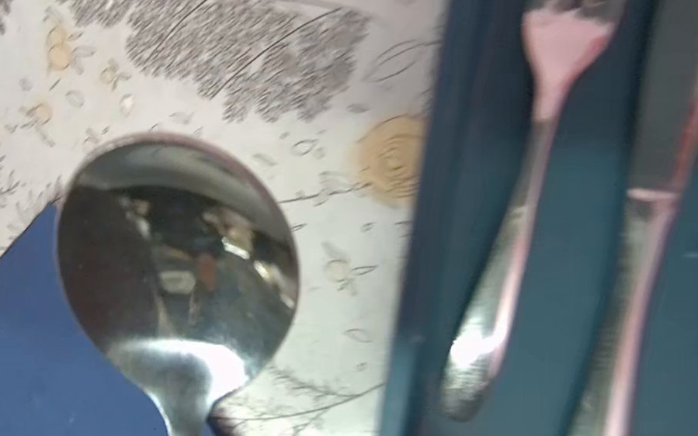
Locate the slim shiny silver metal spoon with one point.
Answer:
(178, 268)

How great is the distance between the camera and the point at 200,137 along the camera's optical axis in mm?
195

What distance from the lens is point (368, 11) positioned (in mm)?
187

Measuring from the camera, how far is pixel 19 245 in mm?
203

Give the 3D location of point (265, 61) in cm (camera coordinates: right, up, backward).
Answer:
(-3.1, 5.4, -19.1)

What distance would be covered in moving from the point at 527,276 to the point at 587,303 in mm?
18

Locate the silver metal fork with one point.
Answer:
(560, 58)

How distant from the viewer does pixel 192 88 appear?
193mm

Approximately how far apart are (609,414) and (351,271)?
89 millimetres

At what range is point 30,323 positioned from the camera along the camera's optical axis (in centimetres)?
20.7

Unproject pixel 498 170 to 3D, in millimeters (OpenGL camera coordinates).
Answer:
(44, 15, -190)

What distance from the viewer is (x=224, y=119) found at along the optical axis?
0.19m

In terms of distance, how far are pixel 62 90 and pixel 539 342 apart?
19.7 centimetres

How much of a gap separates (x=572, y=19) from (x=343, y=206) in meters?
0.09

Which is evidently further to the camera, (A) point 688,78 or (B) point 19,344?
(B) point 19,344

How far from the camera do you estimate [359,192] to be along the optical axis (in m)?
0.20

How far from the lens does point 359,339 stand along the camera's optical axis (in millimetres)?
202
